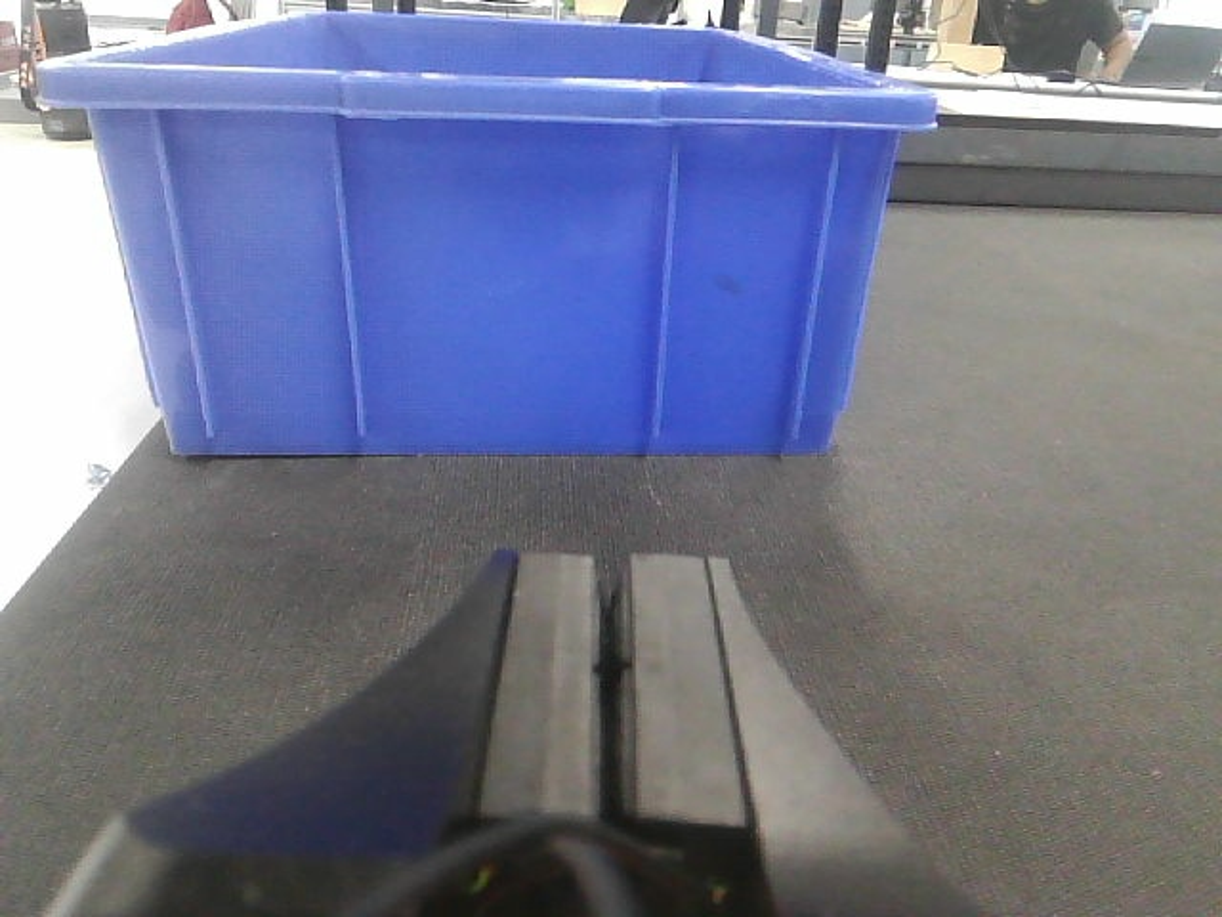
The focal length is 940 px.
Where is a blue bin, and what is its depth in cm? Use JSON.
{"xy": [497, 268], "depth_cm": 39.8}
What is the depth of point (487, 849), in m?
0.063
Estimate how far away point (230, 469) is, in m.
0.421
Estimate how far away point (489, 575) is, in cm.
11.7
